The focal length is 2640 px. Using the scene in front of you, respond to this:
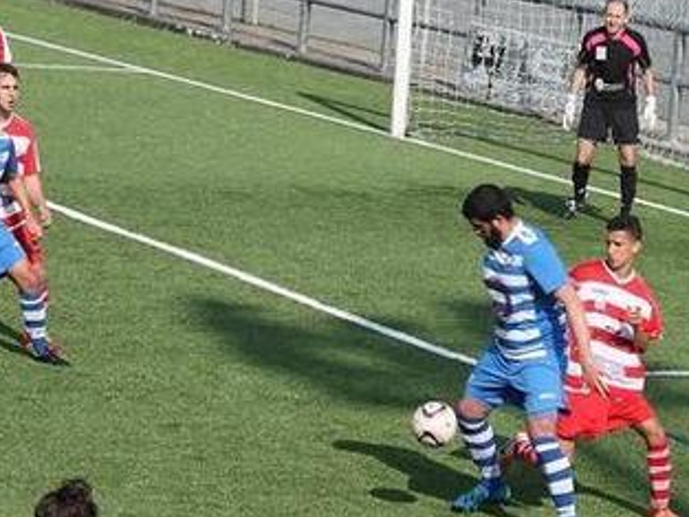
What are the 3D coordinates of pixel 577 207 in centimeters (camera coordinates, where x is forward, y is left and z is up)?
(2421, -214, 47)

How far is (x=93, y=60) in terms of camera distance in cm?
3184

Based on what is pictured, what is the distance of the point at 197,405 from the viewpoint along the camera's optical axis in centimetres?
1597

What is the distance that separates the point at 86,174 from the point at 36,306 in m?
7.48

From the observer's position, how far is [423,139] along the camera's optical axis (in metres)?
28.2

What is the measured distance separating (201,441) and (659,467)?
274 centimetres

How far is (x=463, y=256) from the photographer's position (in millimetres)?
21573

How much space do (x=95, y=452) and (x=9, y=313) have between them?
11.7 feet

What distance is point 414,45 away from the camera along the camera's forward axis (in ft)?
103

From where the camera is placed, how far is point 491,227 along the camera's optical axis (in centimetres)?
1287

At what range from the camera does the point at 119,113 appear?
27.8m

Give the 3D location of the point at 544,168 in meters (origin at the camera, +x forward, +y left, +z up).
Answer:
(27.22, -2.06, 0.93)

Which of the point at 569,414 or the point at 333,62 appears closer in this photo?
the point at 569,414

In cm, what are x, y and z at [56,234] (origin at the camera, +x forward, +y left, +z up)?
(2111, 228, 19)

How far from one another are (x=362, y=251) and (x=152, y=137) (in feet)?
18.1

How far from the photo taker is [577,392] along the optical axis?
13.7 m

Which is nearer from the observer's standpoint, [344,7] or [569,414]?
[569,414]

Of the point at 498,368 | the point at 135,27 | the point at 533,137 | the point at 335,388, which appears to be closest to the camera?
the point at 498,368

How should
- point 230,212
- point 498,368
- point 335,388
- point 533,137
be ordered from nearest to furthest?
1. point 498,368
2. point 335,388
3. point 230,212
4. point 533,137

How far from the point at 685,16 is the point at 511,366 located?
1776cm

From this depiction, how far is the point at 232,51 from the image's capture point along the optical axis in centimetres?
3416

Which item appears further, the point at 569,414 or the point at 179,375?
the point at 179,375

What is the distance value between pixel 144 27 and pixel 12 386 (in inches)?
788
